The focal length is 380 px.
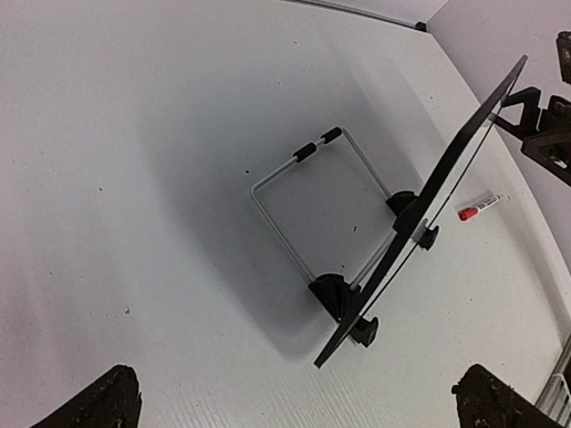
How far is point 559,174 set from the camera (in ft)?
0.97

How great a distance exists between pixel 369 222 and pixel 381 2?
1.751 ft

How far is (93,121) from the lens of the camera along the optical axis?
29.0 cm

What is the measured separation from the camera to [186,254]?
28.3cm

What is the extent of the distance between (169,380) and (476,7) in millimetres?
899

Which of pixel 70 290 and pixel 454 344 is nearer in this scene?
pixel 70 290

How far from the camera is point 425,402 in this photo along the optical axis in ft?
1.07

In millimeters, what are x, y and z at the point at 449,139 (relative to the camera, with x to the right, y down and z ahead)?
(268, -120, 567)

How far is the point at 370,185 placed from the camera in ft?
1.37

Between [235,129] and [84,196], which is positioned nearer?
[84,196]

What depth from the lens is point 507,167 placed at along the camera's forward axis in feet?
2.14

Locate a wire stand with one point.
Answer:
[305,152]

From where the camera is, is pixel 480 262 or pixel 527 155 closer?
pixel 527 155

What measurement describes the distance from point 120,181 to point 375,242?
254 millimetres

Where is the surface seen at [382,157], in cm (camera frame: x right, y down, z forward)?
(12.0, -7.0, 45.2)

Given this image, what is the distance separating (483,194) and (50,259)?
1.901 ft

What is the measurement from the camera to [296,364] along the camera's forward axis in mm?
285

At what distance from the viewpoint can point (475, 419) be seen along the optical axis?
8.1cm
